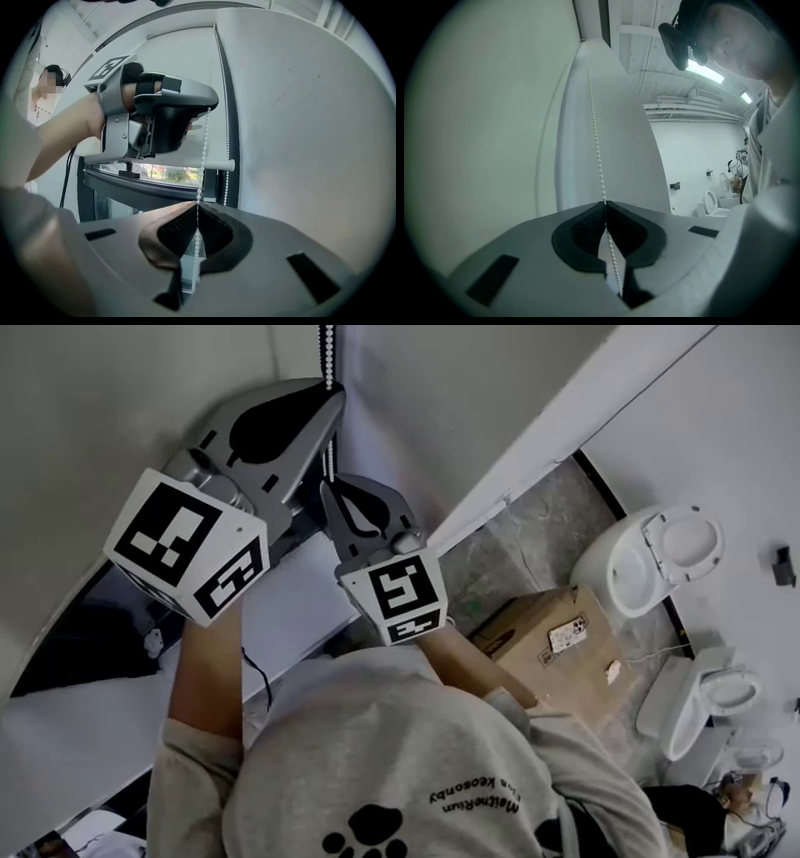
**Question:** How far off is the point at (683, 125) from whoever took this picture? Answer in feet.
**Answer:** 5.9 feet

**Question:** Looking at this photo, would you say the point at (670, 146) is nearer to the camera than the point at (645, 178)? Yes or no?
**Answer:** no

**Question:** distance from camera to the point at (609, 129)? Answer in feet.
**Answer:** 0.7 feet

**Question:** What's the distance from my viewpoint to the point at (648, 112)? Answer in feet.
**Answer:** 5.2 feet

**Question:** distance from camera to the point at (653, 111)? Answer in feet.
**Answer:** 5.1 feet

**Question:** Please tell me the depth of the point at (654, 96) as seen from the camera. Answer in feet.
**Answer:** 5.2 feet

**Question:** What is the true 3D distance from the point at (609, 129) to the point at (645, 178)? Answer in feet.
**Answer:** 0.4 feet

